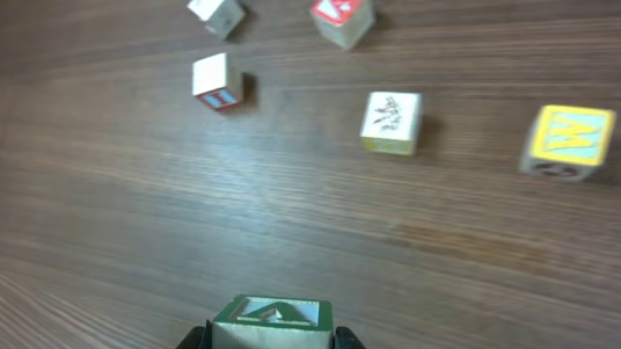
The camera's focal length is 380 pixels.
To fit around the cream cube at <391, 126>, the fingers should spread 3.3 cm.
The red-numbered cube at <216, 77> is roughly 4.4 cm across.
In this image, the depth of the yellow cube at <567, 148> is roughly 19.2 cm.
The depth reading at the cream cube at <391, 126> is 23.3 cm.
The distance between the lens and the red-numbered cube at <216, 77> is 29.7 cm.
